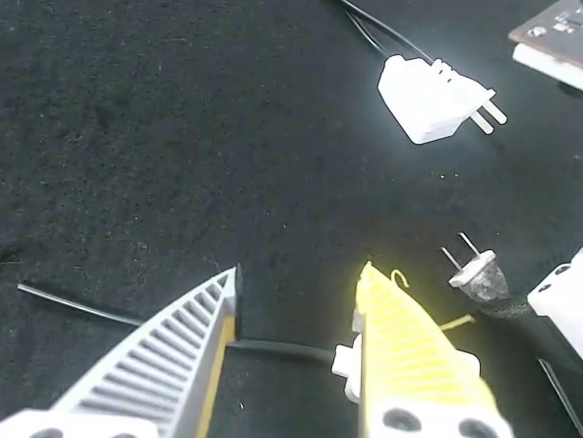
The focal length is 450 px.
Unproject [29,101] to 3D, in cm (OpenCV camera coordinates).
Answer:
(-13.3, -6.0, 22.6)

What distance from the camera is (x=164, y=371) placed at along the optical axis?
8.6 cm

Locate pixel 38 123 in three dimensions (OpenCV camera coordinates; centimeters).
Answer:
(-12.6, -4.7, 22.0)

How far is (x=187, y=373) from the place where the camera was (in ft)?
0.282

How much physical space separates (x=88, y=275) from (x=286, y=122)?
0.127m

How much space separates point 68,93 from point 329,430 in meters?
0.205

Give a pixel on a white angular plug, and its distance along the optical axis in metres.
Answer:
(430, 100), 0.245 metres

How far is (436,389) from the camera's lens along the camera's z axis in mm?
82

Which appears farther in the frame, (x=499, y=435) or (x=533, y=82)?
(x=533, y=82)

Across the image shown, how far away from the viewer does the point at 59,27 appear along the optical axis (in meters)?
0.254

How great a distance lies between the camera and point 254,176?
227 millimetres

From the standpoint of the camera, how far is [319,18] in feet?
0.961

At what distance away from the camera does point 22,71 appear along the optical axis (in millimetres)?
234

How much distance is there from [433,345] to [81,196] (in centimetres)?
17.3

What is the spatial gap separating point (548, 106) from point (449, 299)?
0.159 m

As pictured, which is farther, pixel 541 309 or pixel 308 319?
pixel 308 319

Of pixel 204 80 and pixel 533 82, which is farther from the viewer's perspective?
pixel 533 82

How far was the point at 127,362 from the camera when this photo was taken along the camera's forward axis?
0.087 meters

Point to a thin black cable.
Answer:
(277, 348)
